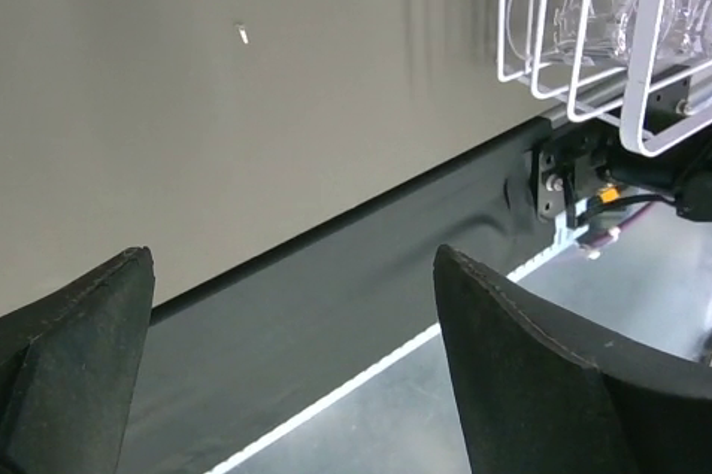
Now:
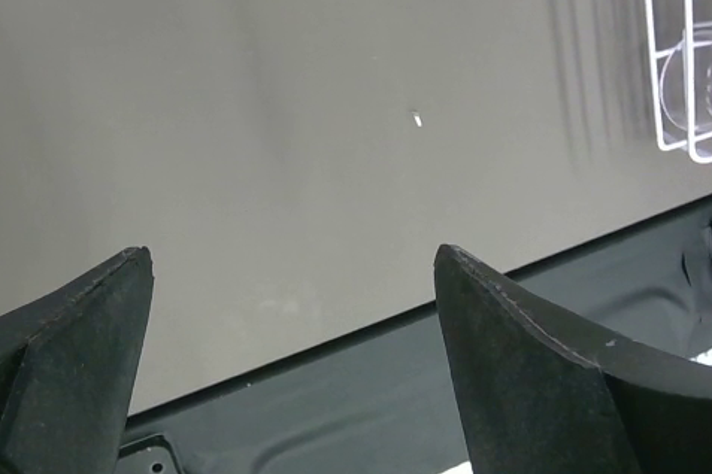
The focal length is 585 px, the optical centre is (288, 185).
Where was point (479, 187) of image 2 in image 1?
[315, 120]
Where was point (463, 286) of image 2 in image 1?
on the gripper
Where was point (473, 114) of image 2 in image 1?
[310, 30]
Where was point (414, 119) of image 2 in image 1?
[239, 35]
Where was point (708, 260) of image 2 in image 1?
[525, 183]
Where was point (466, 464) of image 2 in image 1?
[297, 417]
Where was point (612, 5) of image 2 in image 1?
out of view
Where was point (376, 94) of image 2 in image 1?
[189, 1]
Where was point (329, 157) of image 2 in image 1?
[125, 87]
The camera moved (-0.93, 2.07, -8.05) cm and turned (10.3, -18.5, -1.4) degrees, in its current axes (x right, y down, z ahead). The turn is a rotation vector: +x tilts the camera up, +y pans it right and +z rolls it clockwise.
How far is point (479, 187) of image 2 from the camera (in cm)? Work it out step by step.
Same point in image 1: (315, 120)
Lens distortion: small
Without the rotation = (315, 120) rotated by (-10.3, 18.5, 1.4) degrees = (515, 229)
Disparity in y = 229 - 187 = 42 px
Pixels from centre = 229 - 185 = 44 px
Depth = (focal length · move down - pixels from centre · move ahead) / disparity = (585 · 2.07 - 44 · (-8.05)) / 42 = (1210.95 - (-354.2)) / 42 = 1565.15 / 42 = 37.3 cm
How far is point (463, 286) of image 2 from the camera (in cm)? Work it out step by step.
Same point in image 1: it moves with the camera, so can't triangulate
Depth by eye ≈ 12.3 cm
